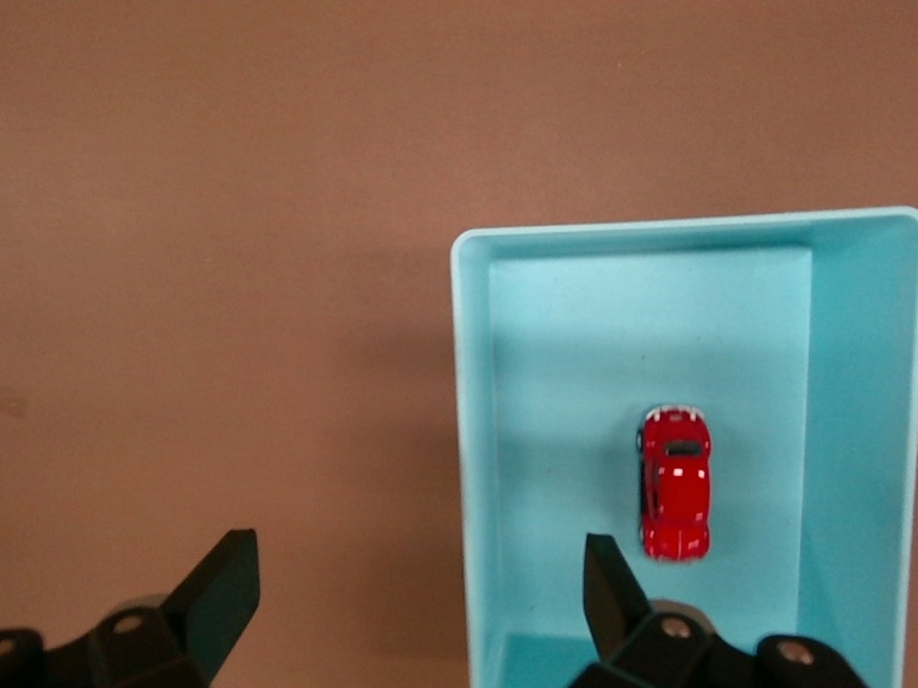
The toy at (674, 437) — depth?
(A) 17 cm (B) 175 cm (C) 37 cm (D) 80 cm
(C)
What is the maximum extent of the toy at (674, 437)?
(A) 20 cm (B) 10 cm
(B)
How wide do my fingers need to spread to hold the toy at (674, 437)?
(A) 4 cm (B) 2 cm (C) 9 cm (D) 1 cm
(A)
